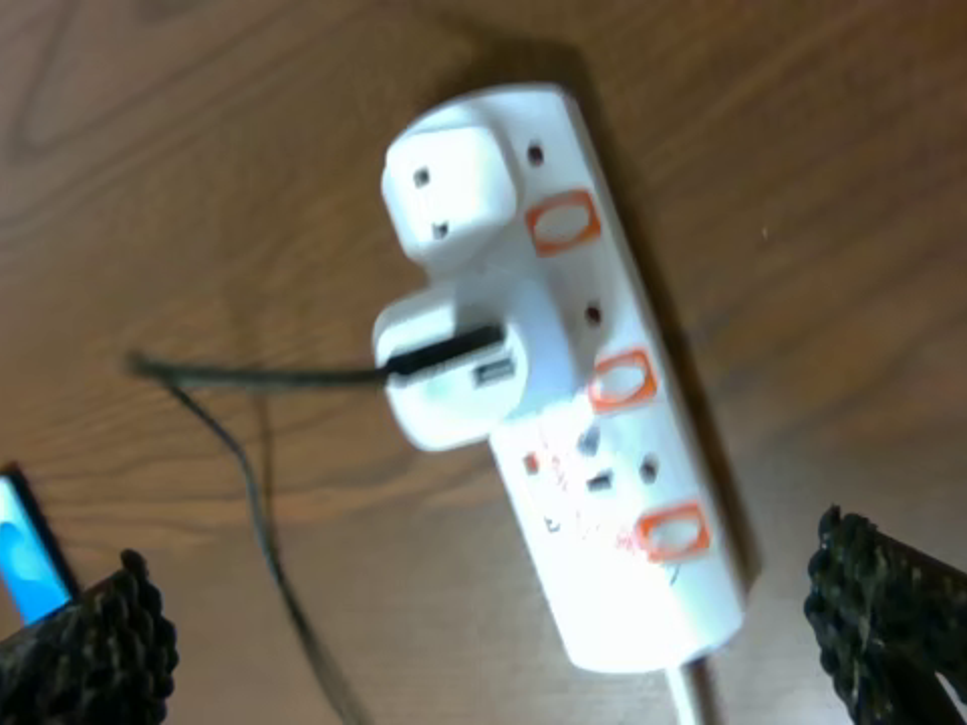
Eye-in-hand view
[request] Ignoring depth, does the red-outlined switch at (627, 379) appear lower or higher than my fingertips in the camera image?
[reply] Higher.
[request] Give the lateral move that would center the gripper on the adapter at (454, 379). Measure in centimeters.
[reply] Left: 0.4 cm.
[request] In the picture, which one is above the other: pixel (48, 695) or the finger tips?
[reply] The finger tips.
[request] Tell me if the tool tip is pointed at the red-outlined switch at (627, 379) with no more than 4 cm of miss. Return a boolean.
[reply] False
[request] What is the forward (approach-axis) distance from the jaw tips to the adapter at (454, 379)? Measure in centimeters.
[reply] Approximately 10.9 cm.
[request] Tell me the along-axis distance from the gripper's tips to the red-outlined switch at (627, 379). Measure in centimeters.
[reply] Approximately 12.0 cm.
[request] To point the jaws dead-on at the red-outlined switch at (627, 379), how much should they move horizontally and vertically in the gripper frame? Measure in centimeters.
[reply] Right: 5.2 cm; down: 2.4 cm.
